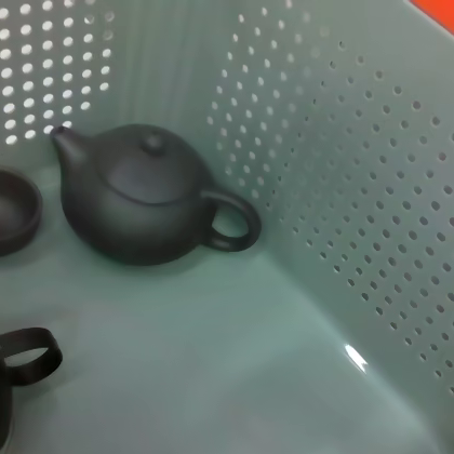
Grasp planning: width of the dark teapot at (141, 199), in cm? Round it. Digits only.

9

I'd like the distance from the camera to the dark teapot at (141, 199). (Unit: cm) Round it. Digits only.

32

